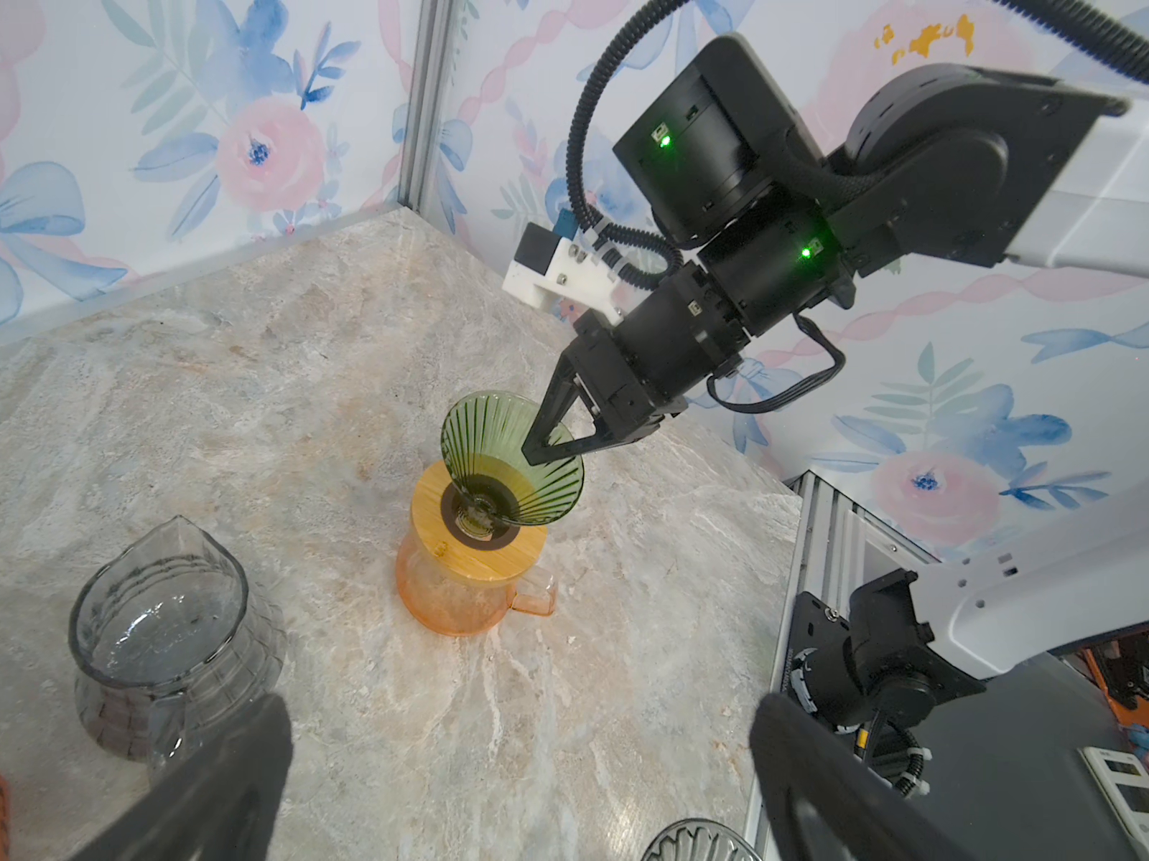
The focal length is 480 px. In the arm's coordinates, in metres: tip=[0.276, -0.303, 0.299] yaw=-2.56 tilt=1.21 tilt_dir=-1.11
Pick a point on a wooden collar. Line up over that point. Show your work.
Wooden collar: at (438, 506)
Spot straight below the gripper: (381, 845)
Error right in the image ≈ -0.002 m
Error up in the image ≈ 0.170 m
Image right, in the arm's axes = (cos(yaw), sin(yaw)) = (cos(-2.56), sin(-2.56)) = (-0.836, -0.549)
Image up, in the arm's axes = (-sin(yaw), cos(yaw)) = (0.549, -0.836)
Move = error right × image right + error up × image up = -0.002 × (-0.836, -0.549) + 0.170 × (0.549, -0.836) = (0.095, -0.141) m
New position = tip + move = (0.276, -0.303) + (0.095, -0.141) = (0.371, -0.444) m
Length of the move = √(0.095² + (-0.141)²) = 0.170 m
Already lined up (within 0.02 m)? 0.170 ≥ 0.02, so no
